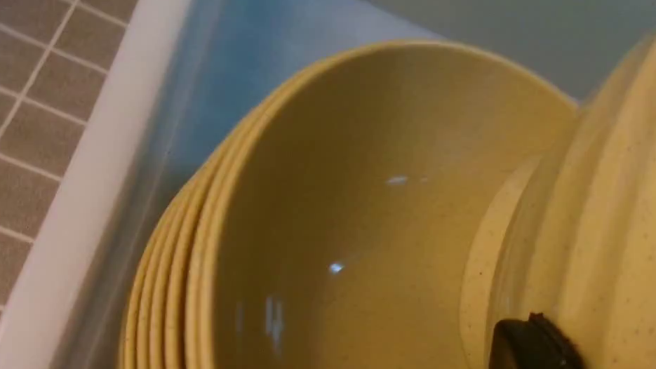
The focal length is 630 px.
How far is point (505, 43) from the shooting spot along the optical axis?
479mm

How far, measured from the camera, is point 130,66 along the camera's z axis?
0.242 m

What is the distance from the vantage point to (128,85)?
0.239m

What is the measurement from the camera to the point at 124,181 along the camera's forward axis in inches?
8.87

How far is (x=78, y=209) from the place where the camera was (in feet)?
0.715
